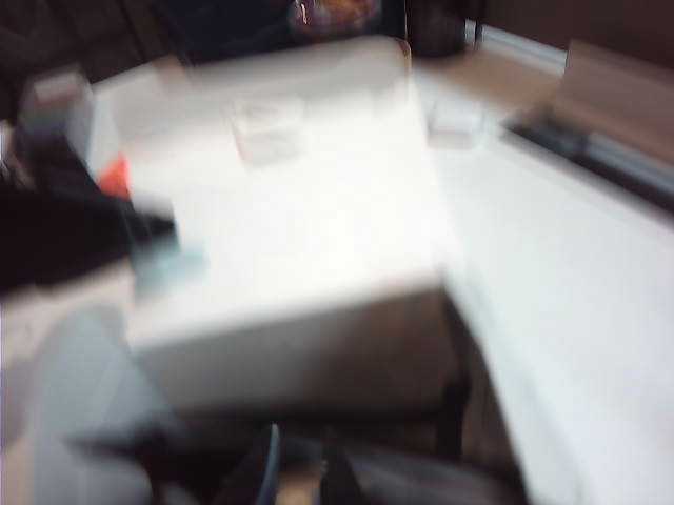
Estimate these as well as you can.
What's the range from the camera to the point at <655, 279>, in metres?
Close to 0.347 m.

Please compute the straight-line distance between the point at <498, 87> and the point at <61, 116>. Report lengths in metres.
Approximately 0.534 m.

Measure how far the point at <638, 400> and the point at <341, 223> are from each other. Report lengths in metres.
0.233 m or so.

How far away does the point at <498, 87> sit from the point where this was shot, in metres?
0.562 m from the camera.

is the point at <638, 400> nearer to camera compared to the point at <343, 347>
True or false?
false

